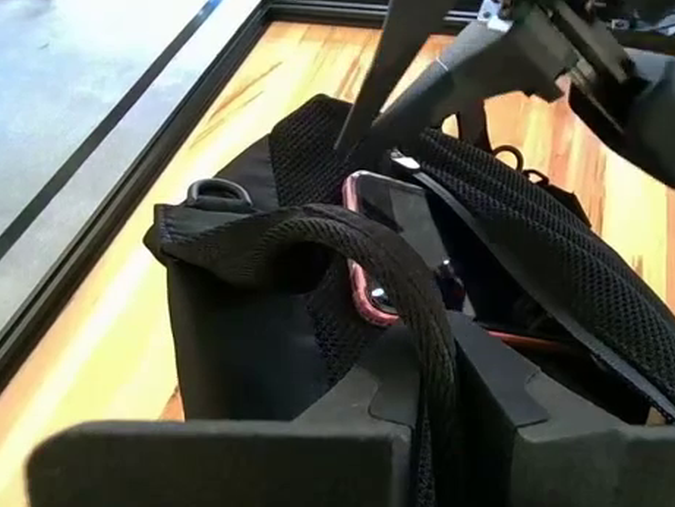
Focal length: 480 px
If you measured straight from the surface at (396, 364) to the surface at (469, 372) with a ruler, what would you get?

1.2 cm

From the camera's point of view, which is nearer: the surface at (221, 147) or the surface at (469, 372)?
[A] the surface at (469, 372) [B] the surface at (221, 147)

[A] the surface at (469, 372)

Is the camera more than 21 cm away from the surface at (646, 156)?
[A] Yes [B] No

[B] No

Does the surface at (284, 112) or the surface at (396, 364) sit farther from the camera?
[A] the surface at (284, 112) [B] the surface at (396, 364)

[A] the surface at (284, 112)

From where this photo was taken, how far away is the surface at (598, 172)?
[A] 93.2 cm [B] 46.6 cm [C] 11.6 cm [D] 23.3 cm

[B] 46.6 cm

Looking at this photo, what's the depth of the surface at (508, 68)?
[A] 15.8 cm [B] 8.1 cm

[A] 15.8 cm

